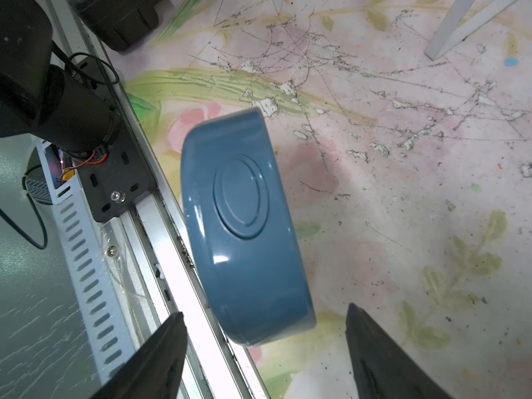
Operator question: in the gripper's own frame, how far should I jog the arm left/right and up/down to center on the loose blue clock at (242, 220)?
Left by 0.009 m; up by 0.044 m
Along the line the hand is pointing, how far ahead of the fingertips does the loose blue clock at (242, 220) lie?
Around 0.006 m
